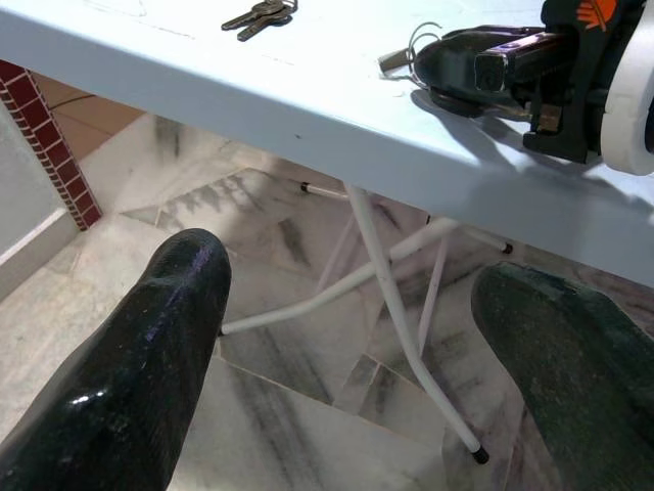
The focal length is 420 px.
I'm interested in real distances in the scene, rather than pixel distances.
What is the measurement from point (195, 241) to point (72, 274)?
1018 mm

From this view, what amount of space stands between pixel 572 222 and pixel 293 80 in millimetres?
164

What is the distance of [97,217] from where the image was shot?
102.5 cm

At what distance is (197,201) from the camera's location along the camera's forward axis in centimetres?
109.6

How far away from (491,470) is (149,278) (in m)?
0.920

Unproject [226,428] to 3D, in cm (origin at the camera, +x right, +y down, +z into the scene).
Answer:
(-20.4, 36.8, 80.7)

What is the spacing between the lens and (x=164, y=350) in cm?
6.3

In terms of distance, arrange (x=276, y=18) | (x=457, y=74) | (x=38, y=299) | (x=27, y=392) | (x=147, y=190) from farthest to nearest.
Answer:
(x=147, y=190) → (x=38, y=299) → (x=27, y=392) → (x=276, y=18) → (x=457, y=74)

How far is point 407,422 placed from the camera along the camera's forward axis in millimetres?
833

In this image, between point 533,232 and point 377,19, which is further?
point 377,19

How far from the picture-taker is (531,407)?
0.266 ft

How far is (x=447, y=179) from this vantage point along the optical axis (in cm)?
21.4

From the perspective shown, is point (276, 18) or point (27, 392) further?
point (27, 392)

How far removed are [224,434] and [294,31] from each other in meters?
0.763

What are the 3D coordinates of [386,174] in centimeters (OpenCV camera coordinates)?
(3.1, -3.6, 22.7)

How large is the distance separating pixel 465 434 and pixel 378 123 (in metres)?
0.771

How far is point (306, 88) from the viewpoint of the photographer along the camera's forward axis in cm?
22.9

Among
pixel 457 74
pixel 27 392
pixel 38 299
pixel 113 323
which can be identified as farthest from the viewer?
pixel 38 299

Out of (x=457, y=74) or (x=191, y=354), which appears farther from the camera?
(x=457, y=74)

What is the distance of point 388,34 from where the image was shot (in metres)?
0.276

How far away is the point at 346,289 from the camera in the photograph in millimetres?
749

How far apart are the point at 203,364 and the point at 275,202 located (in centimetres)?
104.6

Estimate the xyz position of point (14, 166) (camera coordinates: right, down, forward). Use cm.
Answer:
(-63.5, -14.8, 83.1)
